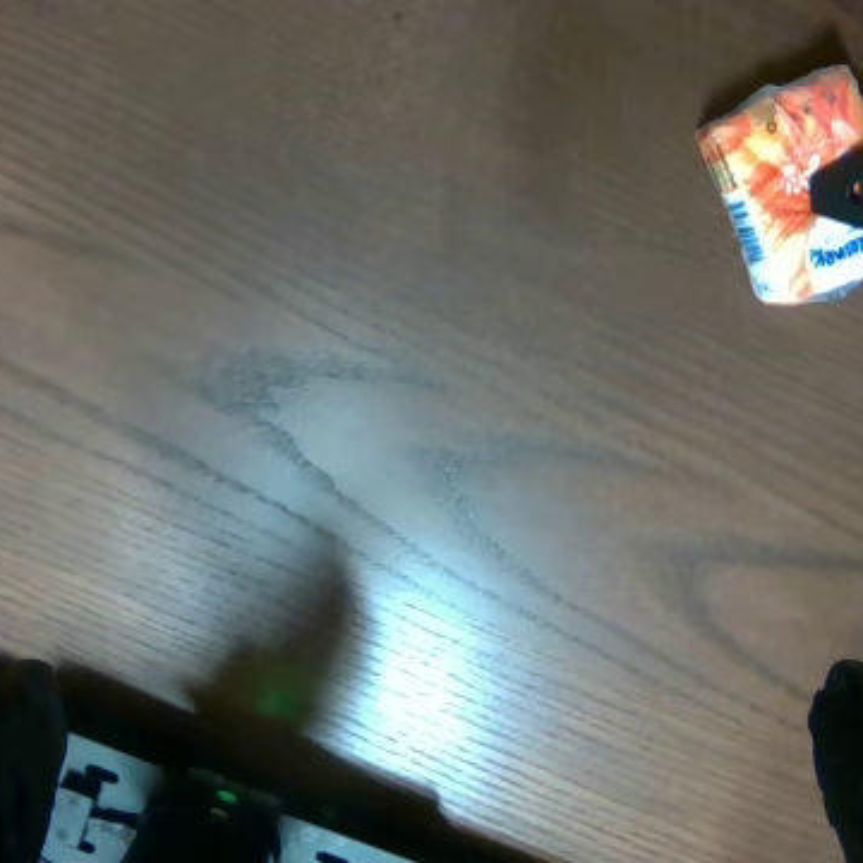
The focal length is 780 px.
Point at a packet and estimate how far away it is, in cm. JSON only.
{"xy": [804, 121], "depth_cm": 27.7}
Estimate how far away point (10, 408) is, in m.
0.339
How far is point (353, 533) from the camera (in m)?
0.344
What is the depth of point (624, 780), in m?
0.364
